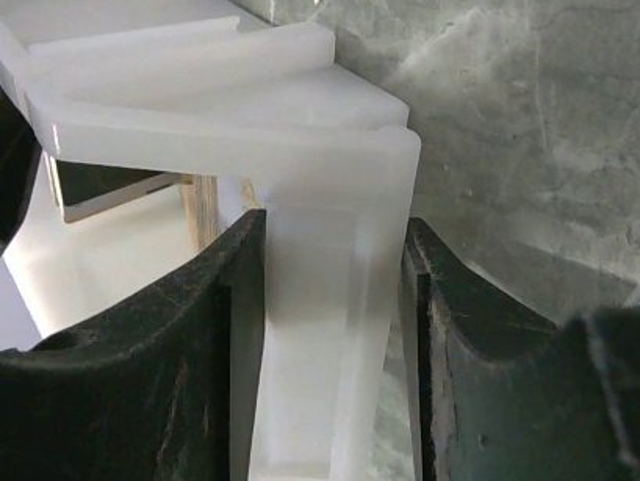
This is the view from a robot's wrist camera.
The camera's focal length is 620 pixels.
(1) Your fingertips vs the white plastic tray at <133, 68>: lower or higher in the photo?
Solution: The fingertips are lower in the photo.
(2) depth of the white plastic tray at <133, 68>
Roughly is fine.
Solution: Somewhere near 134 mm.
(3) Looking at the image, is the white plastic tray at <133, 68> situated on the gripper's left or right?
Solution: From what I can see, left.
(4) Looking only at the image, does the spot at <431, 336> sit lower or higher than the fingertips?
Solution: In the image, the spot at <431, 336> appears lower than the fingertips.
